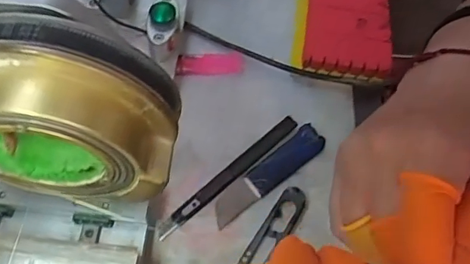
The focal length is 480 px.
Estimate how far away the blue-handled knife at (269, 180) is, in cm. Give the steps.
Edge pixels: (216, 218), (318, 133)
True size parallel to the image plane ≈ 10.3 cm
Size in the image = √((318 − 216)² + (218 − 133)²) = 133 px
Distance = focal length × true size / size in the image = 480 × 10.3 / 133 = 37.2 cm
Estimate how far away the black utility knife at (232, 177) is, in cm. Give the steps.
Edge pixels: (158, 235), (293, 120)
True size parallel to the image plane ≈ 13.8 cm
Size in the image = √((293 − 158)² + (235 − 120)²) = 177 px
Distance = focal length × true size / size in the image = 480 × 13.8 / 177 = 37.4 cm
